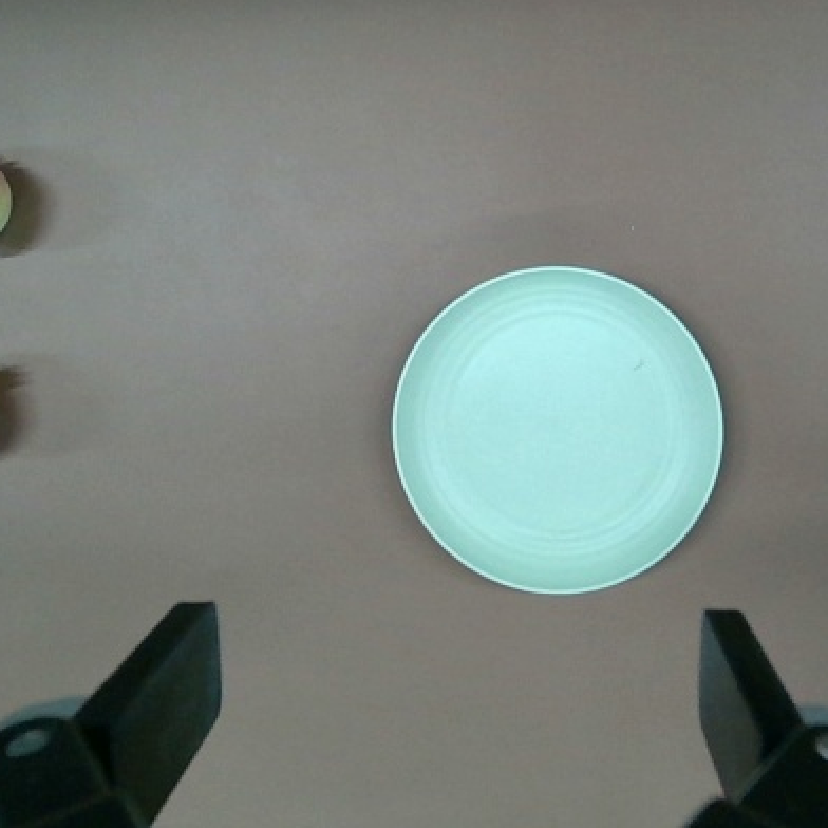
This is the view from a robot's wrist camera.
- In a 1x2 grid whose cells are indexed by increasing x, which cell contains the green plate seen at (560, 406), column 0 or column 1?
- Column 1.
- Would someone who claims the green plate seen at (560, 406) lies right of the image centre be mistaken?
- No.
